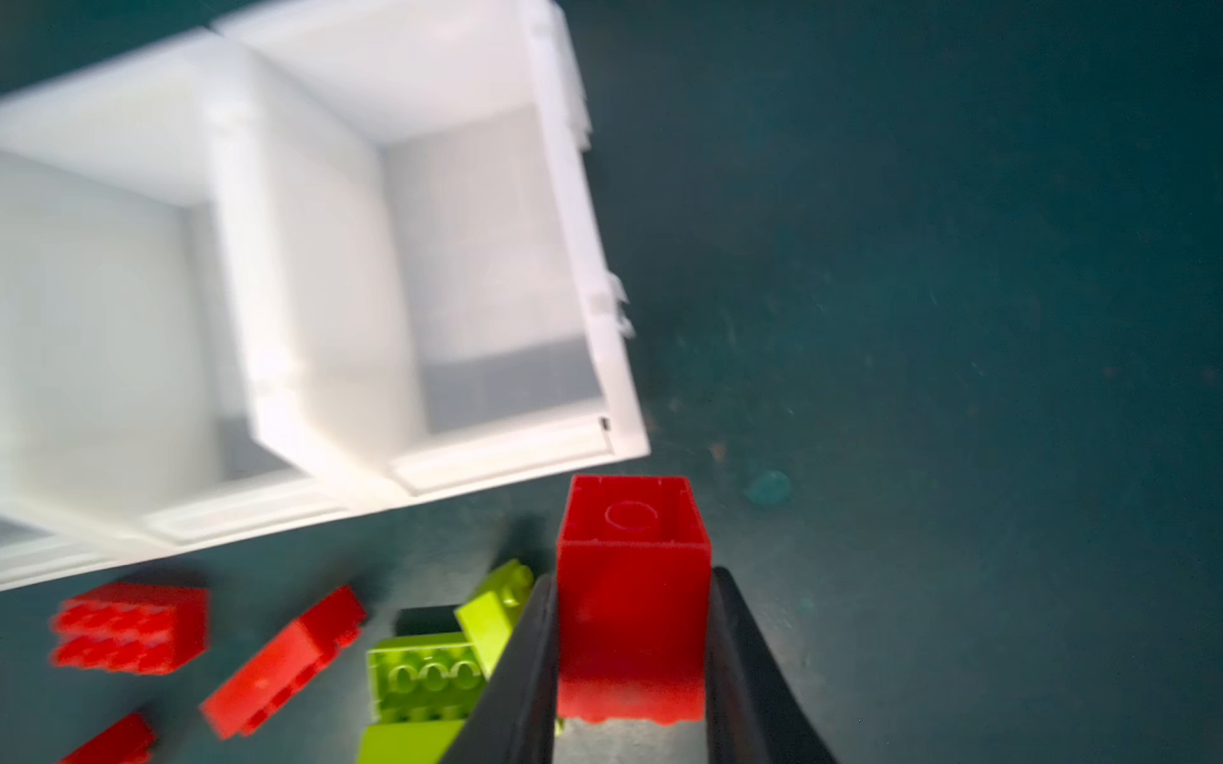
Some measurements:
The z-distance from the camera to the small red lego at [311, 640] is 0.20 m.
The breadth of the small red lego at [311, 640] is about 0.03 m.
